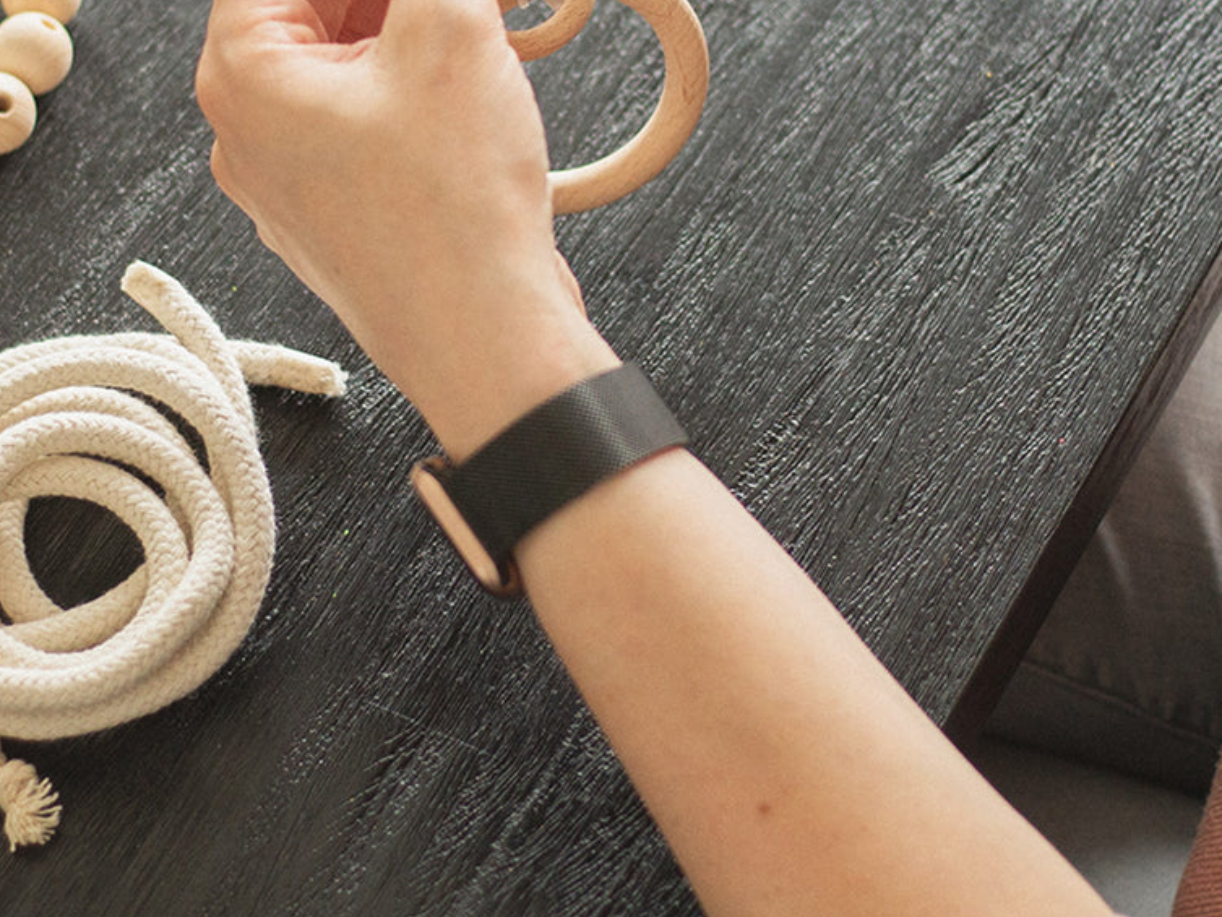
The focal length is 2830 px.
[request] What distance separates the wristwatch at pixel (542, 466) from the camera? Report lengths in centimeters. Use a full sentence.
[reply] Relative to the camera, the wristwatch at pixel (542, 466) sits at a depth of 61.8 cm.
[request] What distance is the white cotton cord at pixel (85, 450) from the camera at? Report lengths in centimeters. Use a full sentence.
[reply] The white cotton cord at pixel (85, 450) has a depth from the camera of 70.2 cm.
[request] From where this photo was taken, how far away is pixel (161, 463)? Report lengths in centimeters. Use a full sentence.
[reply] The distance from the camera to pixel (161, 463) comes out to 69.7 cm.
